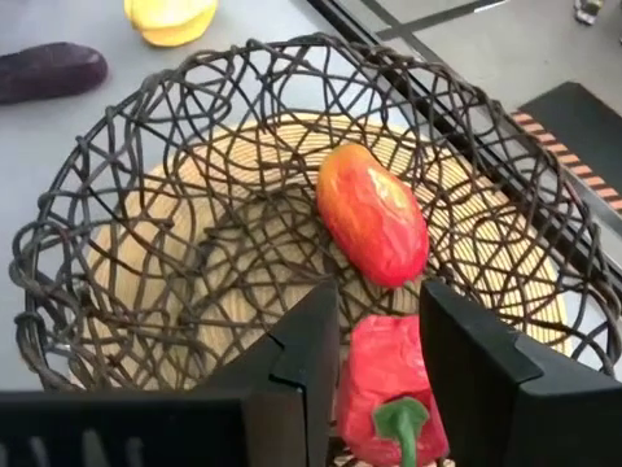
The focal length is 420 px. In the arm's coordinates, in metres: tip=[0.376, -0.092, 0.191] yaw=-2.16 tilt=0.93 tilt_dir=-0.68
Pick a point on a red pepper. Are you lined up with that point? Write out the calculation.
Red pepper: pixel (381, 370)
Spot straight below the gripper: (327, 418)
Gap right in the image: about 0.020 m
Gap up in the image: about 0.011 m
Image right, in the arm's axes = (cos(yaw), sin(yaw)) = (cos(-2.16), sin(-2.16)) = (-0.556, -0.831)
Image up, in the arm's axes = (-sin(yaw), cos(yaw)) = (0.831, -0.556)
Move = gap right * image right + gap up * image up = 0.020 * (-0.556, -0.831) + 0.011 * (0.831, -0.556) = (-0.002, -0.023) m
Target = tip + move = (0.376, -0.092) + (-0.002, -0.023) = (0.374, -0.115) m
Distance to move = sqrt((-0.002)^2 + (-0.023)^2) = 0.023 m
Lined up (within 0.02 m)? 0.023 >= 0.02, so no
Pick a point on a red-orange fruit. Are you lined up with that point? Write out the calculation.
Red-orange fruit: pixel (371, 213)
Spot straight below the gripper: (327, 418)
Gap right in the image: about 0.021 m
Gap up in the image: about 0.119 m
Image right, in the arm's axes = (cos(yaw), sin(yaw)) = (cos(-2.16), sin(-2.16)) = (-0.556, -0.831)
Image up, in the arm's axes = (-sin(yaw), cos(yaw)) = (0.831, -0.556)
Move = gap right * image right + gap up * image up = 0.021 * (-0.556, -0.831) + 0.119 * (0.831, -0.556) = (0.087, -0.084) m
Target = tip + move = (0.376, -0.092) + (0.087, -0.084) = (0.463, -0.176) m
Distance to move = sqrt(0.087^2 + (-0.084)^2) = 0.121 m
Lined up (within 0.02 m)? 0.121 >= 0.02, so no
